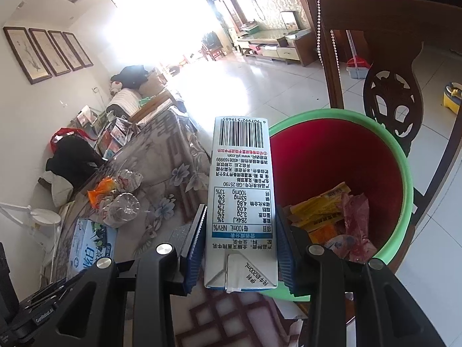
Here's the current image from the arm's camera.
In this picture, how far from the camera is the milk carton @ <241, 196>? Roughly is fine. 11 cm.
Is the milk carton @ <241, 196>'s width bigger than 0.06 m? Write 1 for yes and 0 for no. 0
